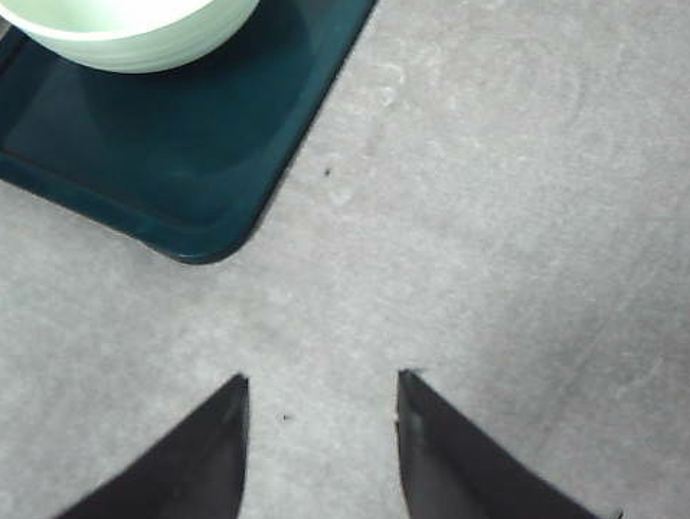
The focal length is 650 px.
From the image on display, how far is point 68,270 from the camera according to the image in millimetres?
281

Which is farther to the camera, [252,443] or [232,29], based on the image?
[232,29]

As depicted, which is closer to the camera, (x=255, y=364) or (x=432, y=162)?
(x=255, y=364)

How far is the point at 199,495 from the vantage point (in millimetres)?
88

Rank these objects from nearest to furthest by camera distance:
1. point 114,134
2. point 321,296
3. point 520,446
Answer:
point 520,446, point 321,296, point 114,134

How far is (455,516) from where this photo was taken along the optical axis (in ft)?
0.285

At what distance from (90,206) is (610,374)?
8.78 inches

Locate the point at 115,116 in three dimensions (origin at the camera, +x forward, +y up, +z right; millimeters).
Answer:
(301, 67, -108)

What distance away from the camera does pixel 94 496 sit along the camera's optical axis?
0.081 metres

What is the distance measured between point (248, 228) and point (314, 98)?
0.068m

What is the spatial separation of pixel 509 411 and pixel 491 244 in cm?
6.7

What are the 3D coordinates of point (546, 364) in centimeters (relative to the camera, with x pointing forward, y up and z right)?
(25.4, -4.0, 7.7)

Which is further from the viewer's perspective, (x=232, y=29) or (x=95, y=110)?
(x=95, y=110)

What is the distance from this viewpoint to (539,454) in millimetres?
243

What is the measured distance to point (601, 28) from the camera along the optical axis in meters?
0.299

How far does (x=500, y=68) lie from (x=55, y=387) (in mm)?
237

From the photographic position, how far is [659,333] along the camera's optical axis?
25.4 centimetres

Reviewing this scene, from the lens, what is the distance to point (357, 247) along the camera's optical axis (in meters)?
0.275

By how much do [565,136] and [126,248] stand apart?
197 mm

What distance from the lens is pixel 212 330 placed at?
26.8 centimetres

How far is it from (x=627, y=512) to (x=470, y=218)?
12.1cm

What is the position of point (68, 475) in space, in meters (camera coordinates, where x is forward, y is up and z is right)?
(0.253, -0.084, -0.107)

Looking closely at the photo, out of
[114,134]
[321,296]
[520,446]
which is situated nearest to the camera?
[520,446]
